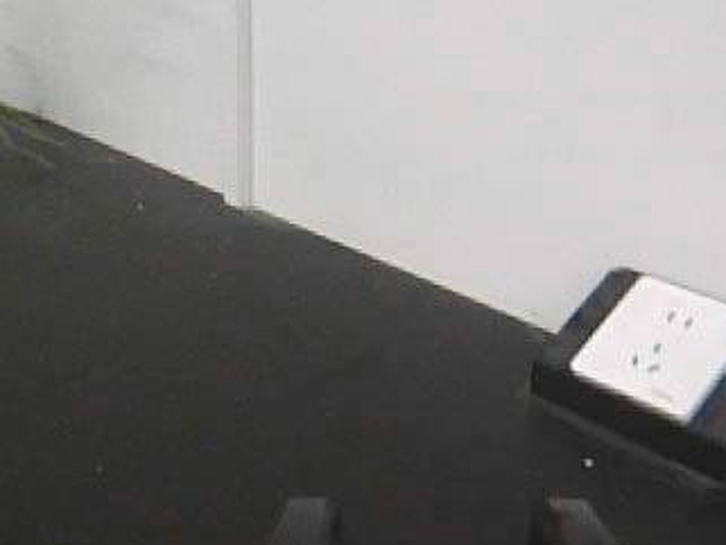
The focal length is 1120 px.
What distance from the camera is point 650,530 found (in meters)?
0.56

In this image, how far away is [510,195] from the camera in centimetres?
80.3

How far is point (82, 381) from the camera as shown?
709mm

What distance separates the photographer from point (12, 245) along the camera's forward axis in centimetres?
93.1

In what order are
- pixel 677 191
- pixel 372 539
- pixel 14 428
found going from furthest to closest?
pixel 677 191
pixel 14 428
pixel 372 539

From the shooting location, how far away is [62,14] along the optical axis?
123.3 cm

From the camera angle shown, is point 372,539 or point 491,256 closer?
point 372,539

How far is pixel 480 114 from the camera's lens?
807 millimetres

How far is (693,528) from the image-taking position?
0.57 meters

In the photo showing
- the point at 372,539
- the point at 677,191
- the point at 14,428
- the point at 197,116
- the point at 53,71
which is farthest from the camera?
the point at 53,71

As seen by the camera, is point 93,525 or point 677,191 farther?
point 677,191

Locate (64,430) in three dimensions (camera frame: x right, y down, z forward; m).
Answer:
(-0.169, 0.091, 0.649)

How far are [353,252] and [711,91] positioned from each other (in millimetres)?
362

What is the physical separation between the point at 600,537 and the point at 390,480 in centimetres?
50.9

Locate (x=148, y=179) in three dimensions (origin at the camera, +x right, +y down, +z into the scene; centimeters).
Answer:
(-20.7, -9.0, 110.8)

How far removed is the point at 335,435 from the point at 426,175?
0.28 meters

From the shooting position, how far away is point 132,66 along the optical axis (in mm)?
1154

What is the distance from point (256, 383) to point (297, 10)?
0.37 metres

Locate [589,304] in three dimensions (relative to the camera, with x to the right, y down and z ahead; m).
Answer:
(0.147, 0.020, 0.712)

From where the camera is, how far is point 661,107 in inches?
27.17

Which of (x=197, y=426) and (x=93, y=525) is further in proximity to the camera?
(x=197, y=426)

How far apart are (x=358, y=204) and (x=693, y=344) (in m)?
0.36

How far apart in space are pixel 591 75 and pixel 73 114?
0.72 metres
